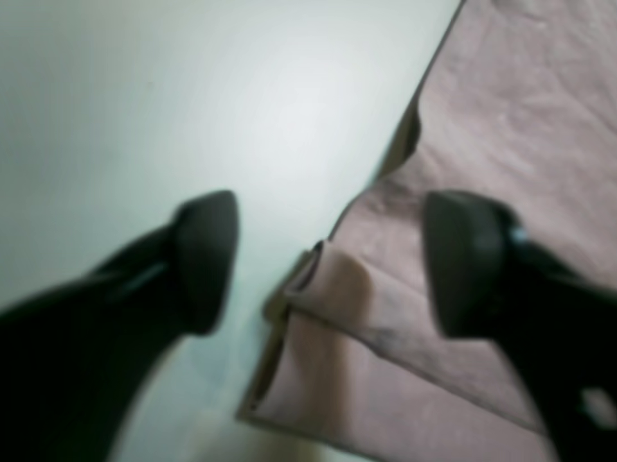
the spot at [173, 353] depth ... 14 cm.
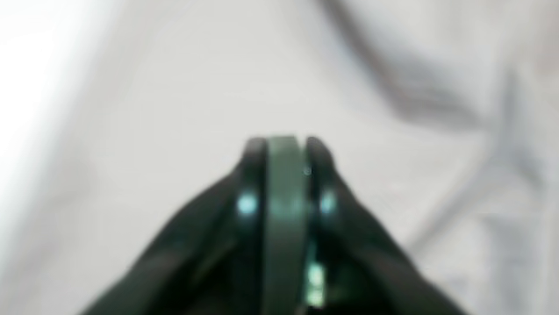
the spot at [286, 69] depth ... 15 cm.
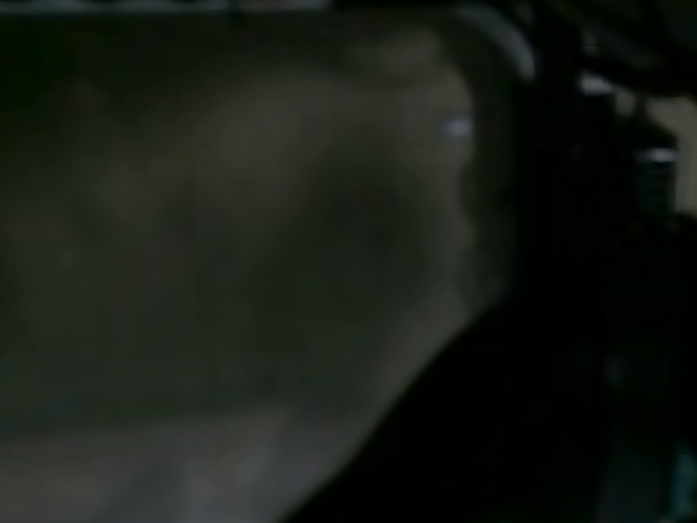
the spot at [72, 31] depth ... 62 cm.
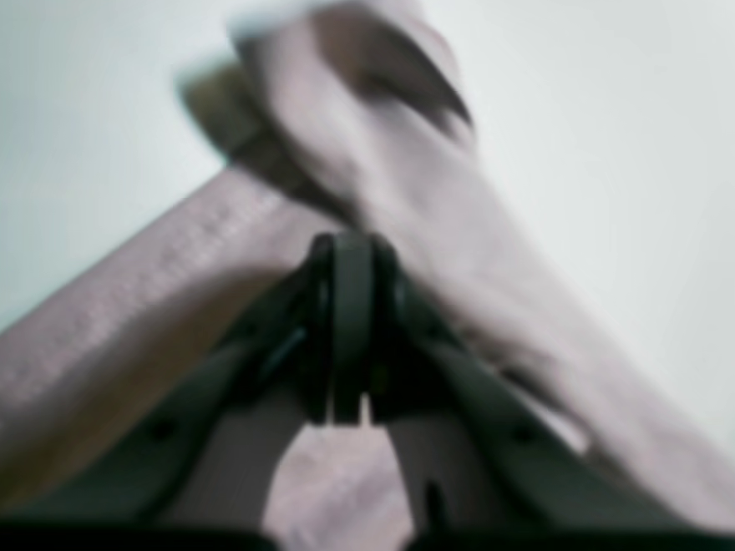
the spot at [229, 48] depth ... 13 cm.
